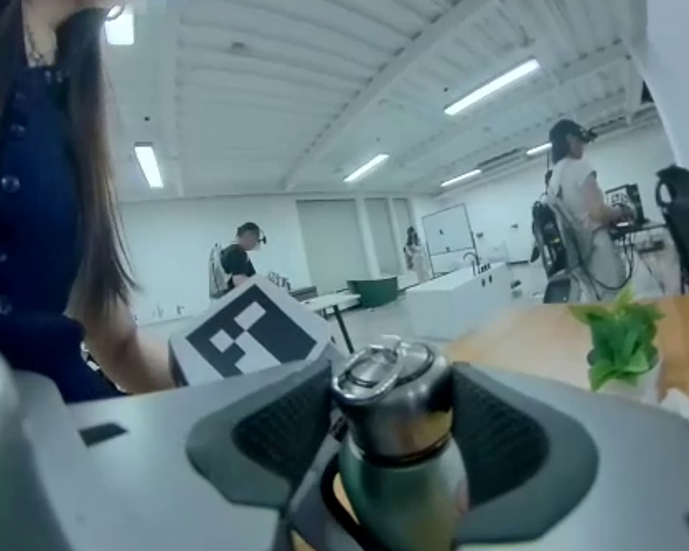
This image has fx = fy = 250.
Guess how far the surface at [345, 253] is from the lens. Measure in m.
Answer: About 5.00 meters.
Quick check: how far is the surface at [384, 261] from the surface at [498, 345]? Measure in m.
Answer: About 4.43 meters.
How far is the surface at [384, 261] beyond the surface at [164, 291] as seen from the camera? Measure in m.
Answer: About 1.15 meters.
